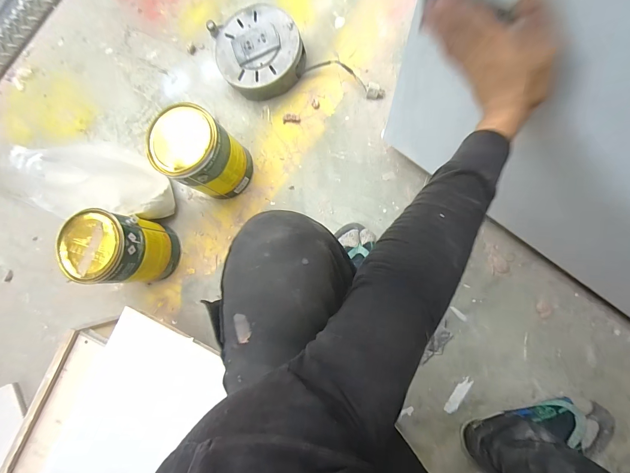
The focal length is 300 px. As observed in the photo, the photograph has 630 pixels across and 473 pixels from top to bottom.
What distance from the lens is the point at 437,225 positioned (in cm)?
32.8

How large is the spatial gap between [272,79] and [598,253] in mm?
874

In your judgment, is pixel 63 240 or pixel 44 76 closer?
pixel 63 240

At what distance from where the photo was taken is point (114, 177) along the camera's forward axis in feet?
2.263

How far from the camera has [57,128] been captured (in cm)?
84.2

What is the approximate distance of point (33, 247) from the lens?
874 mm

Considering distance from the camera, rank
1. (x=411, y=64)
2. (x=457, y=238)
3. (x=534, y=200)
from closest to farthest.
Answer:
(x=457, y=238) < (x=411, y=64) < (x=534, y=200)

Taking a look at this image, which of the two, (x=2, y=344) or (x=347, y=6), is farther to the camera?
(x=2, y=344)

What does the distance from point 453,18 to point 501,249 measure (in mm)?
510

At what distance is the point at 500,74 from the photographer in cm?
34.3

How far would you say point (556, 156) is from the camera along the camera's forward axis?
0.743 metres

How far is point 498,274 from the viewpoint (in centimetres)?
68.0

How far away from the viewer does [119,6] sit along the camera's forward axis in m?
0.909

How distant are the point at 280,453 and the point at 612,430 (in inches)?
31.74

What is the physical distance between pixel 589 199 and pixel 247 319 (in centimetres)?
81.9

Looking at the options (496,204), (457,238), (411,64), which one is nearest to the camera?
(457,238)

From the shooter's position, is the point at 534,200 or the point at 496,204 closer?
the point at 534,200

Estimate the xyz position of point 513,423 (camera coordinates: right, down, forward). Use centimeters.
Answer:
(37.3, 35.1, 56.4)

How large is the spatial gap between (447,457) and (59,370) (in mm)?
856

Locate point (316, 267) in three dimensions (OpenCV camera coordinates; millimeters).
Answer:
(1, 29, 279)

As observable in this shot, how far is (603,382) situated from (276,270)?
30.57 inches

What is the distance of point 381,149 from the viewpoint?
0.755m

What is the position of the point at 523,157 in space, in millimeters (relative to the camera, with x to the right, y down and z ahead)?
(558, -211, 803)
